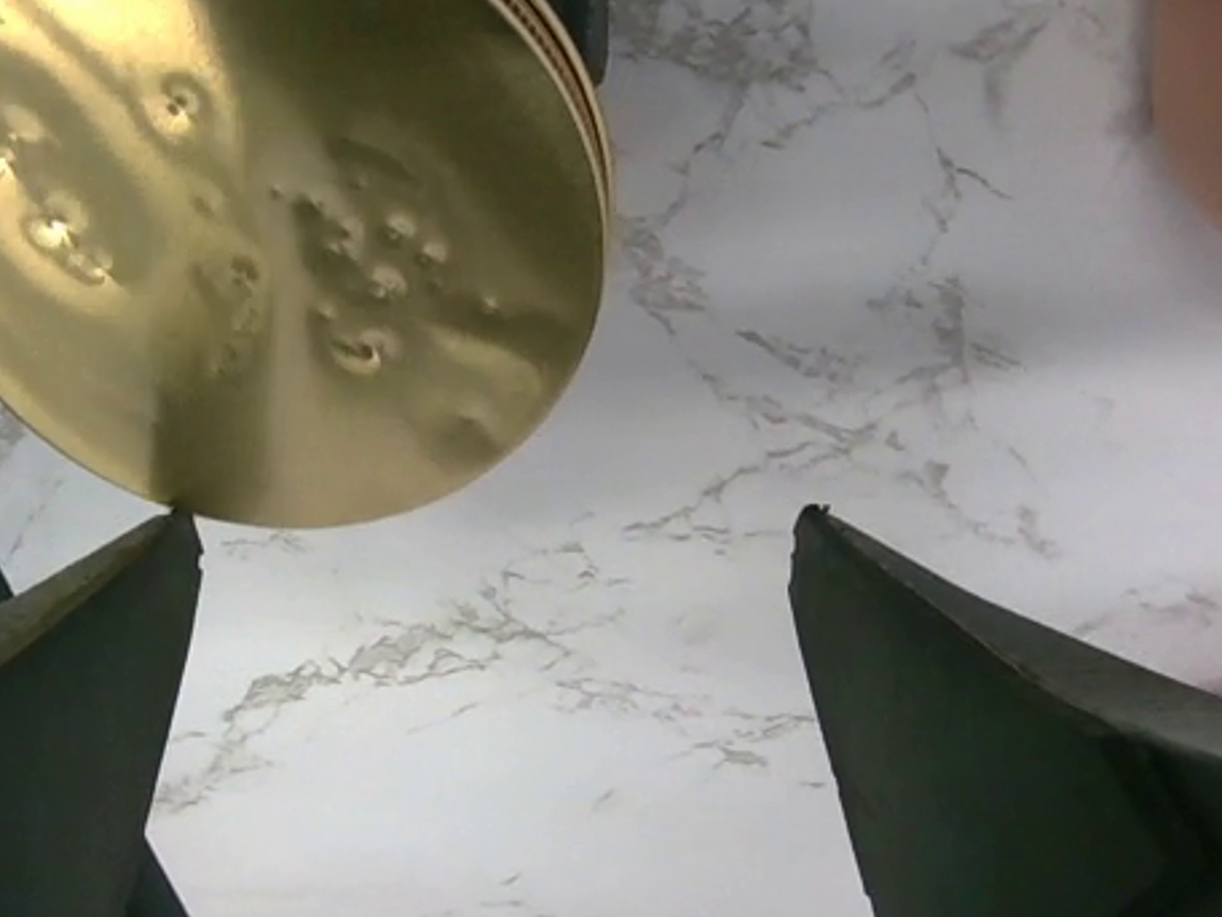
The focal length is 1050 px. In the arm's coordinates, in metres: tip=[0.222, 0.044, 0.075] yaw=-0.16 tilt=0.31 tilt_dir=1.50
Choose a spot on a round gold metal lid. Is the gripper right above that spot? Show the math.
Round gold metal lid: pixel (250, 154)
Spot straight below the gripper: (502, 324)
Error right in the image: about -0.025 m
Error up in the image: about 0.060 m
Image right, in the arm's axes = (cos(yaw), sin(yaw)) = (cos(-0.16), sin(-0.16)) = (0.987, -0.159)
Image up, in the arm's axes = (-sin(yaw), cos(yaw)) = (0.159, 0.987)
Move = error right * image right + error up * image up = -0.025 * (0.987, -0.159) + 0.060 * (0.159, 0.987) = (-0.015, 0.063) m
Target = tip + move = (0.222, 0.044) + (-0.015, 0.063) = (0.207, 0.107) m
Distance to move = sqrt((-0.015)^2 + 0.063^2) = 0.065 m
Lined up (within 0.02 m)? 0.065 >= 0.02, so no
